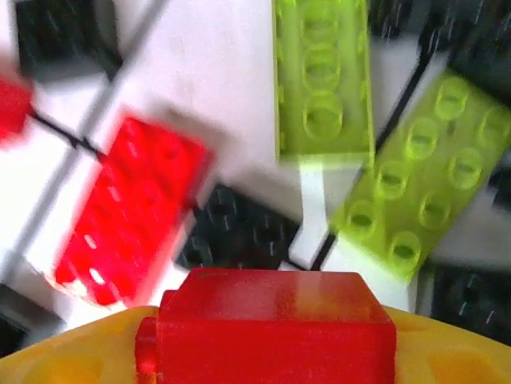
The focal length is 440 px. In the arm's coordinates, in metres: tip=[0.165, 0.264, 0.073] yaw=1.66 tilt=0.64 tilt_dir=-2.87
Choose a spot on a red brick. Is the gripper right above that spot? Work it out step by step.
Red brick: at (267, 376)
Spot straight below the gripper: (259, 331)
Offset right in the image ~ 0.005 m
Offset up in the image ~ -0.001 m
Image right, in the arm's axes = (cos(yaw), sin(yaw)) = (cos(1.66), sin(1.66)) = (-0.089, 0.996)
Image up, in the arm's axes = (-sin(yaw), cos(yaw)) = (-0.996, -0.089)
Move = offset right * image right + offset up * image up = 0.005 * (-0.089, 0.996) + (-0.001) * (-0.996, -0.089) = (0.001, 0.005) m
Target = tip + move = (0.165, 0.264) + (0.001, 0.005) = (0.166, 0.269) m
Length of the move = sqrt(0.001**2 + 0.005**2) = 0.005 m
Lined up (within 0.02 m)? 0.005 < 0.02, so yes
